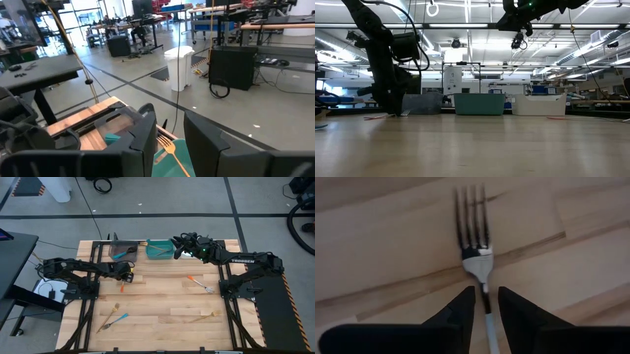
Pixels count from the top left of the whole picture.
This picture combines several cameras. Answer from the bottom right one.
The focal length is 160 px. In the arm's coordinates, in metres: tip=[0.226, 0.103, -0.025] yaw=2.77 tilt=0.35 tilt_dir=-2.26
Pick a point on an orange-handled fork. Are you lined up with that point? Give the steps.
Orange-handled fork: pixel (477, 261)
Spot straight below the gripper: (488, 294)
Gap right in the picture ≈ -0.008 m
Gap up in the picture ≈ 0.024 m
Picture right, in the arm's axes = (cos(yaw), sin(yaw)) = (cos(2.77), sin(2.77)) = (-0.932, 0.363)
Picture up, in the arm's axes = (-sin(yaw), cos(yaw)) = (-0.363, -0.932)
Move = gap right × picture right + gap up × picture up = -0.008 × (-0.932, 0.363) + 0.024 × (-0.363, -0.932) = (-0.001, -0.025) m
New position = tip + move = (0.226, 0.103) + (-0.001, -0.025) = (0.225, 0.078) m
Distance to move = √((-0.001)² + (-0.025)²) = 0.025 m
Lined up (within 0.02 m)? 0.025 ≥ 0.02, so no
